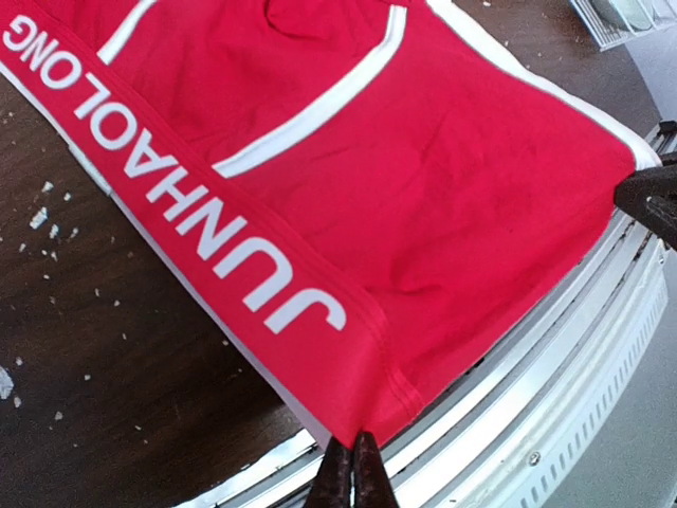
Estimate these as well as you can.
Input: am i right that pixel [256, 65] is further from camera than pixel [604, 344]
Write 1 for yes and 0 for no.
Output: 0
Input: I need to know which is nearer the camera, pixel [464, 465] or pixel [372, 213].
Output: Pixel [372, 213].
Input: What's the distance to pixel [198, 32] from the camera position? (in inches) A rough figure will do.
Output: 5 inches.
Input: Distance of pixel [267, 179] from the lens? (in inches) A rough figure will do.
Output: 5 inches.
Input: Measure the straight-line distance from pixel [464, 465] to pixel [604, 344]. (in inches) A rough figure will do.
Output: 6 inches.
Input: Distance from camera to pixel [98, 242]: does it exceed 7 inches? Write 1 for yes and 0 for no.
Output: 0
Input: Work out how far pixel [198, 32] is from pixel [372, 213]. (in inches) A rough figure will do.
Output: 5 inches.
